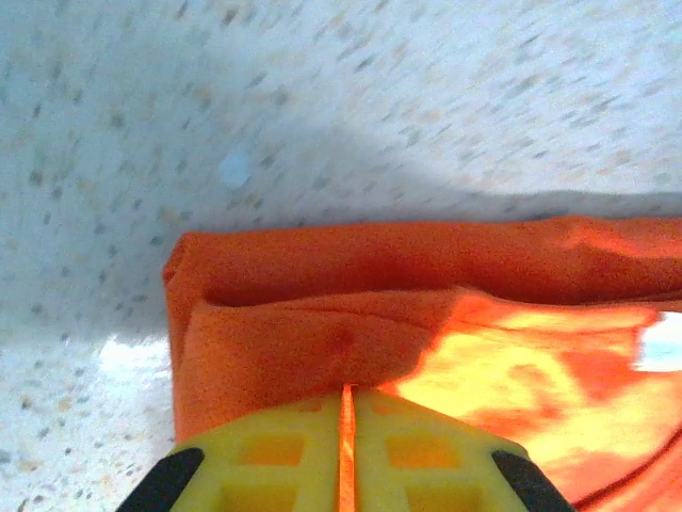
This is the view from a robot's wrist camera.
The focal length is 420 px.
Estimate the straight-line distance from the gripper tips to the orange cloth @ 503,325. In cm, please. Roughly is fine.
4 centimeters
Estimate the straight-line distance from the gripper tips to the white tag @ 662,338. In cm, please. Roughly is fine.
9 centimeters
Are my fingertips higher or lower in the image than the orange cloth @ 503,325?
lower
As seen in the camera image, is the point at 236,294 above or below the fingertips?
above
